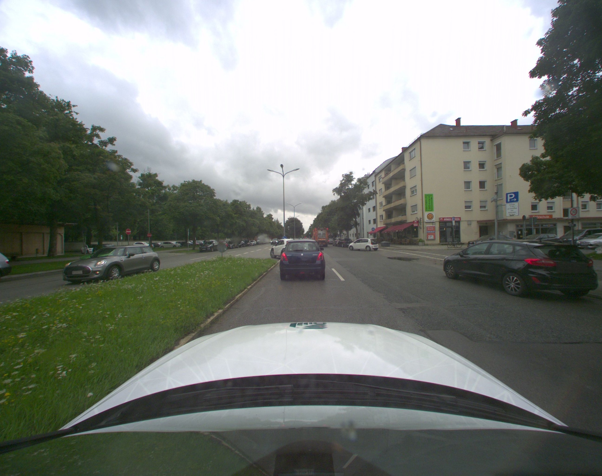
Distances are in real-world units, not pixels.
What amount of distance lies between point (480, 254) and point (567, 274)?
1.92 m

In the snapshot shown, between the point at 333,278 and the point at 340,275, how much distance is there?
33.4 inches

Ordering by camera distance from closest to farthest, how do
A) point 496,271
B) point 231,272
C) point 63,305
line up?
1. point 63,305
2. point 496,271
3. point 231,272

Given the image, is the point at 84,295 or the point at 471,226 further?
the point at 471,226

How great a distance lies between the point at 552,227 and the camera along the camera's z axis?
1186 inches

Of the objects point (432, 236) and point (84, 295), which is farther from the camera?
point (432, 236)

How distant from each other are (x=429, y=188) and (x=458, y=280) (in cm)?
2679

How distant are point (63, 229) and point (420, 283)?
3898cm

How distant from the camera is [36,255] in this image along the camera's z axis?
81.0 feet

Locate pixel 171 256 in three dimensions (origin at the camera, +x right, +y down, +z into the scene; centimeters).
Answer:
(-1585, 227, 2667)

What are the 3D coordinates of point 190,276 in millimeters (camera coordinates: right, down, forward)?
(-4252, 1439, 8314)

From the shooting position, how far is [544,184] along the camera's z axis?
14393mm

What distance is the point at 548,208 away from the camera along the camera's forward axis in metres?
29.4

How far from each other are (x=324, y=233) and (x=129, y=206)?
2637cm

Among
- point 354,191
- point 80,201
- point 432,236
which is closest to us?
point 80,201

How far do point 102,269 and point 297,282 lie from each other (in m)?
7.90

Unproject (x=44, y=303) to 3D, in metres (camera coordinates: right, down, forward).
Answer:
(-5.44, 1.38, 4.71)

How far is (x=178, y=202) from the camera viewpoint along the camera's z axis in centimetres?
3357

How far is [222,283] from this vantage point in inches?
236

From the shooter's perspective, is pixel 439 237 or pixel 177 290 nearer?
pixel 177 290

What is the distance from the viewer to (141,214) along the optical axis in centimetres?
2101

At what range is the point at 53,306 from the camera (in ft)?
14.7

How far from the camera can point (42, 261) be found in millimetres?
19391
